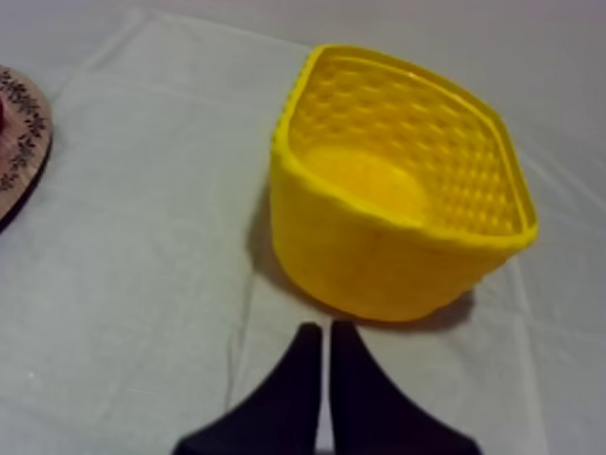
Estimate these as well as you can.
How far is point (x=581, y=236) from me, looking through this camera? Roughly is fine. Answer: approximately 472 mm
How far is point (x=490, y=398) from me, looking through this camera? Roughly is fine. Answer: approximately 301 mm
How far is point (x=232, y=234) from me, looking through this camera? Roughly is fine. Answer: approximately 349 mm
How far is point (x=101, y=222) from me, looking through this camera? Roughly is fine. Answer: approximately 323 mm
